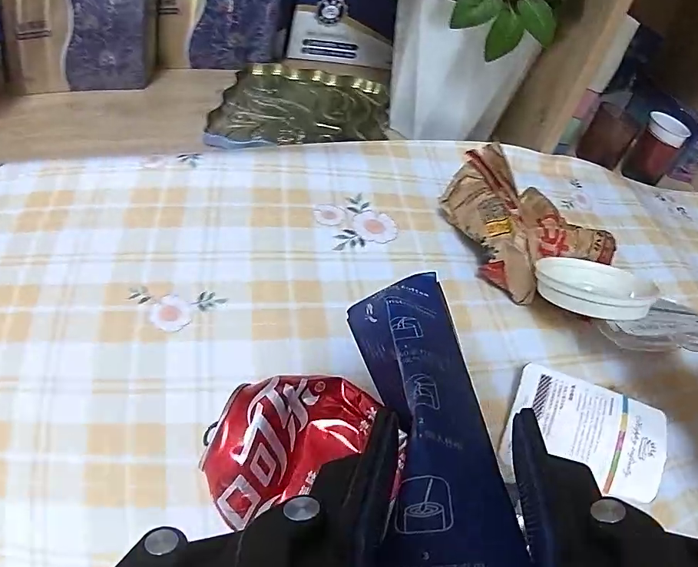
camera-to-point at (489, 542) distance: 0.080 m
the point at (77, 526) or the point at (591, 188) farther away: the point at (591, 188)
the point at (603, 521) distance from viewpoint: 0.063 m
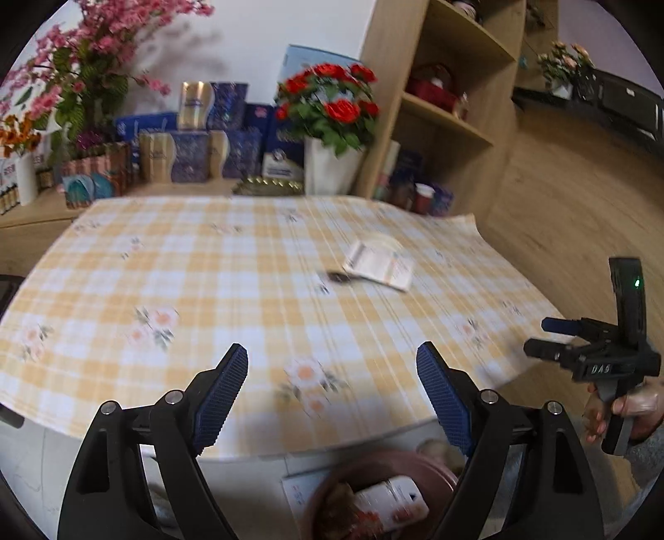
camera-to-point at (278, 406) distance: 0.205 m
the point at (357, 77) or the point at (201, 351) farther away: the point at (357, 77)
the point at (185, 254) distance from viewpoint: 0.346 m
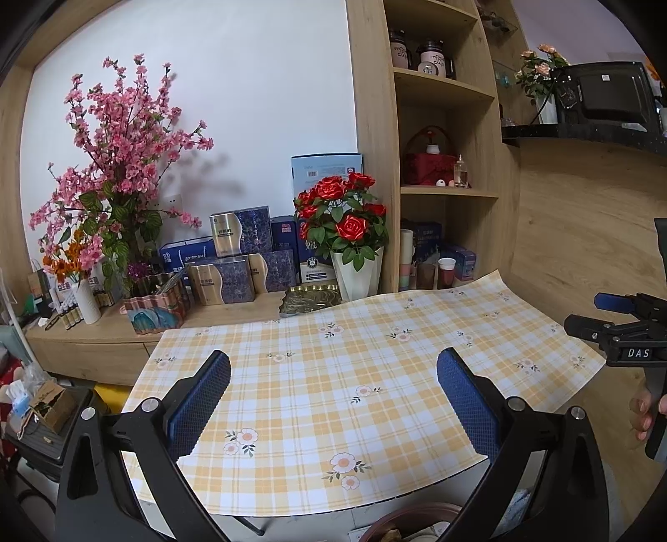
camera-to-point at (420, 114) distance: 0.899 m
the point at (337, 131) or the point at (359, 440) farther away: the point at (337, 131)
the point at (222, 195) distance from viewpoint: 0.947 m
